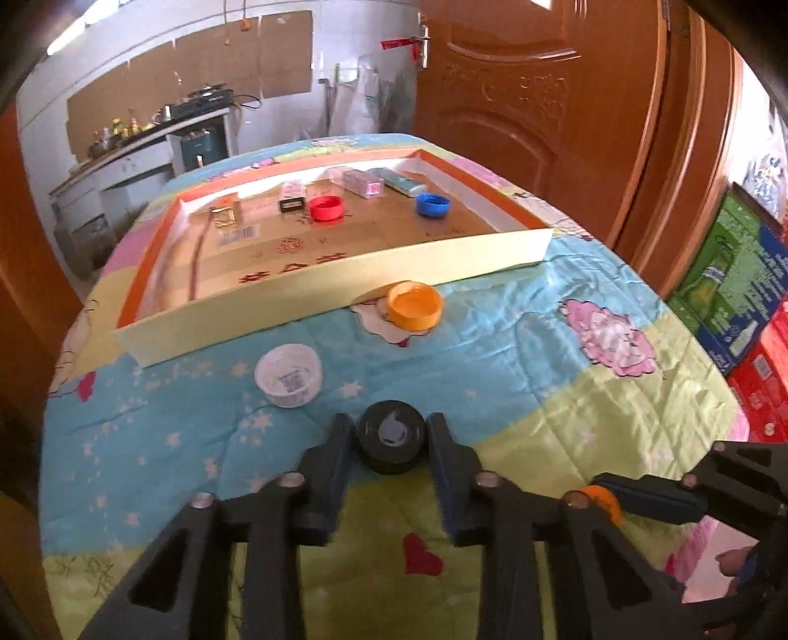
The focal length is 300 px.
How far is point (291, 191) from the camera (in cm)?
25.8
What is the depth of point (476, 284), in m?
0.192
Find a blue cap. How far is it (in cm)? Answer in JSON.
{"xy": [432, 205], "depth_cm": 23.5}
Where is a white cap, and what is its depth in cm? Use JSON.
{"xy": [289, 368], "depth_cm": 13.4}
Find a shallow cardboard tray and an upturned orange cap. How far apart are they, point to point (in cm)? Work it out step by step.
Shallow cardboard tray: at (345, 296), depth ≈ 16.8 cm
Upturned orange cap: at (414, 305), depth ≈ 16.7 cm
Gap in the image plane ≈ 3.9 cm
Depth gap = 16.8 − 16.7 = 0.1 cm
Straight-line distance = √(gap in the image plane² + depth gap²) = √(3.9² + 0.1²) = 3.9 cm
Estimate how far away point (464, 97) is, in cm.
63.9
